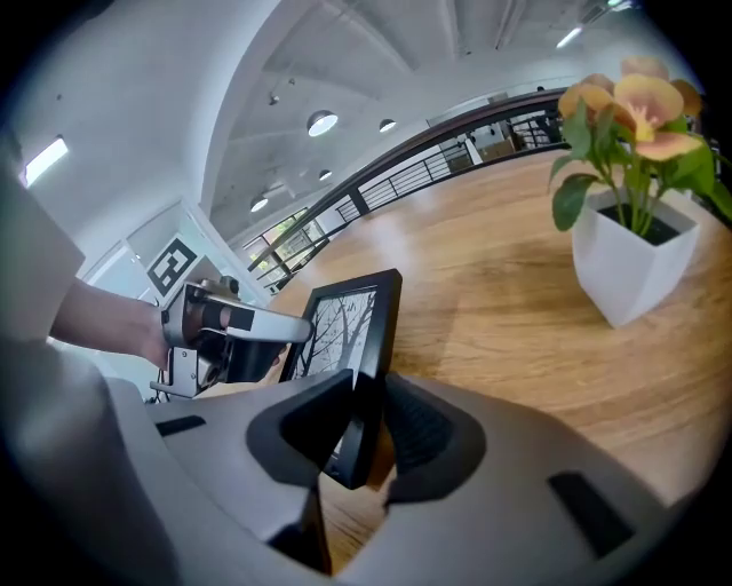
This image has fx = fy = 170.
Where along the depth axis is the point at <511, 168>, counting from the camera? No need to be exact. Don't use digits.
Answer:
thirty-five centimetres
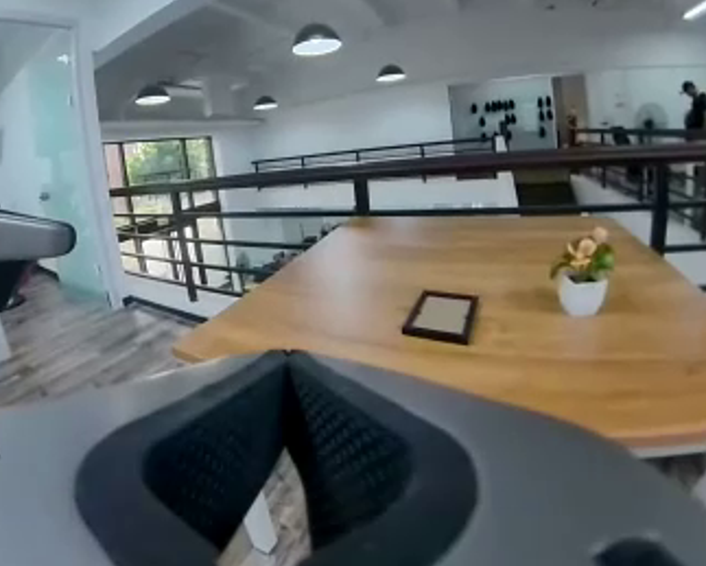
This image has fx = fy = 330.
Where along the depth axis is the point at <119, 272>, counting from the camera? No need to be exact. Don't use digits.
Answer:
two hundred twenty-seven centimetres
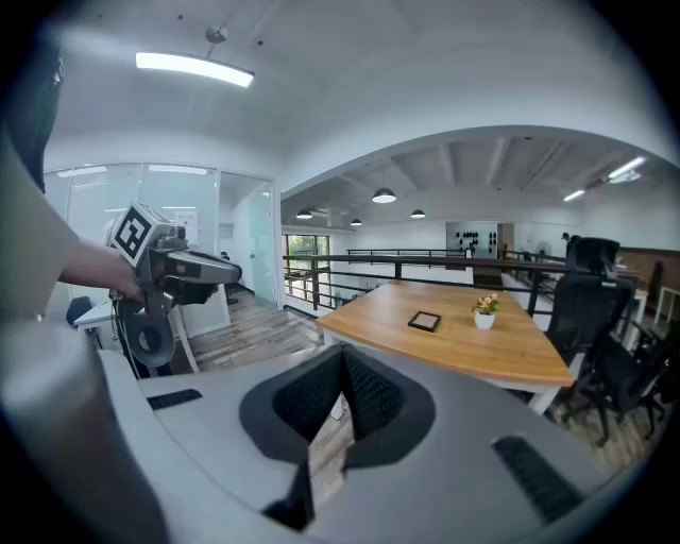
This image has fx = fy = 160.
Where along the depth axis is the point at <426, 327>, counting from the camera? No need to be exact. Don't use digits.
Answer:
fifty-nine centimetres
